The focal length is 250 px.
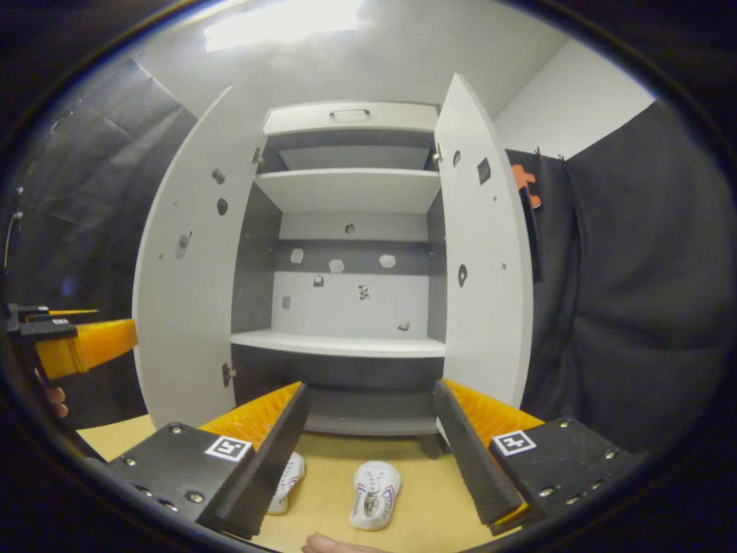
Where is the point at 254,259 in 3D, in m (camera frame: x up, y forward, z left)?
(0.053, 0.631, 0.317)

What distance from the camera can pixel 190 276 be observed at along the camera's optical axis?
0.34 m

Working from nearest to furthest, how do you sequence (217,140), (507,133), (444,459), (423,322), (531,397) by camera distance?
(217,140)
(444,459)
(423,322)
(531,397)
(507,133)

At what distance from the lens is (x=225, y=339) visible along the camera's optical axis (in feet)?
1.48

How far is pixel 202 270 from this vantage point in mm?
379

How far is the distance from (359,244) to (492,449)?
29.98 inches

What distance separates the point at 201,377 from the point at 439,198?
0.74 metres

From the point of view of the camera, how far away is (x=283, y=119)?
551mm

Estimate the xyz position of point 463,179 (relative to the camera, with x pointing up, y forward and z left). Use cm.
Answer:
(19.6, 38.2, -16.8)

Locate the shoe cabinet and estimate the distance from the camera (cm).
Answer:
(351, 307), 76.3 cm

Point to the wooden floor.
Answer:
[420,506]

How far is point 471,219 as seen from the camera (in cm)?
35.9

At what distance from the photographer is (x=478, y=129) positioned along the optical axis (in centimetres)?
28.8

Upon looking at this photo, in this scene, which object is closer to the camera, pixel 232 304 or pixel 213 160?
pixel 213 160

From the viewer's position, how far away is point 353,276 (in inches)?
30.66

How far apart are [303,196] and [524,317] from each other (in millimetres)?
671

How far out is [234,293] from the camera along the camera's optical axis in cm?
52.4

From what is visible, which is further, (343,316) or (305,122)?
(343,316)

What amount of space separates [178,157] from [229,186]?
0.570 feet
